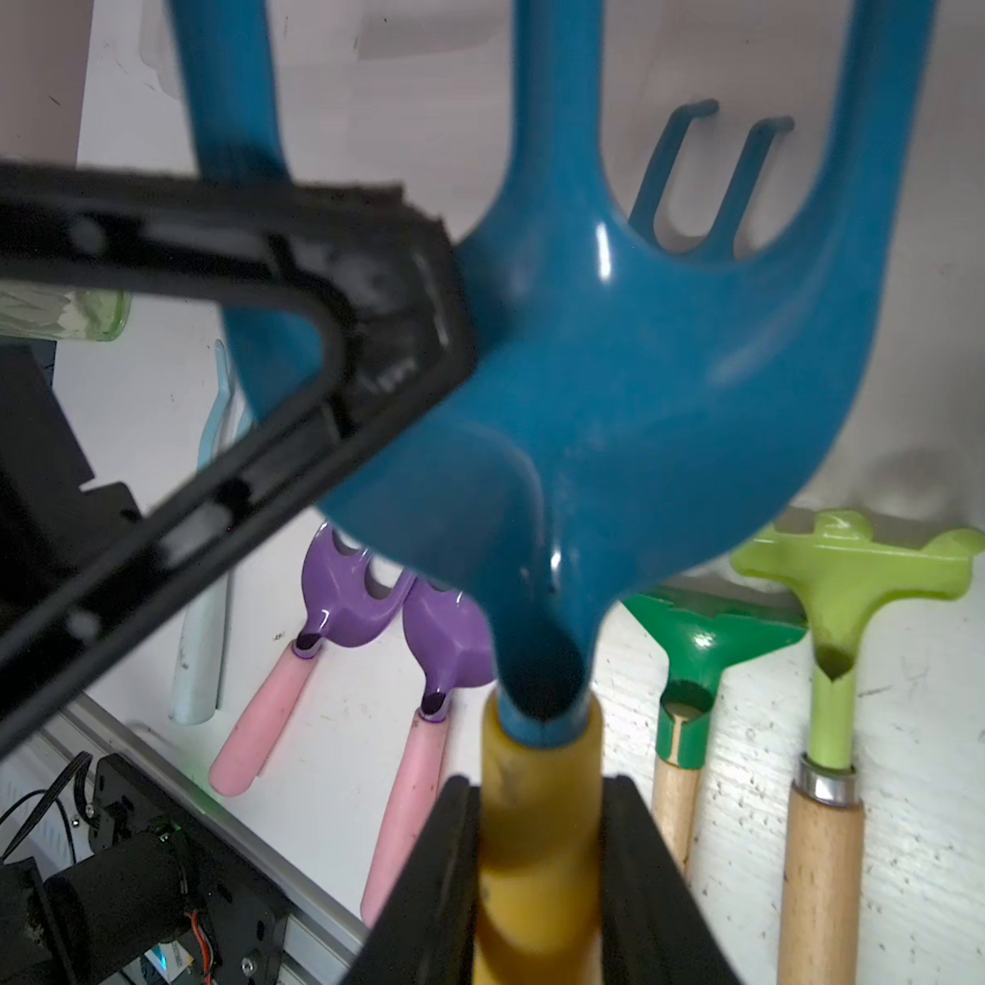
The off-center distance of the yellow handle @ (538, 914) from the gripper centerline is 0.001 m right.
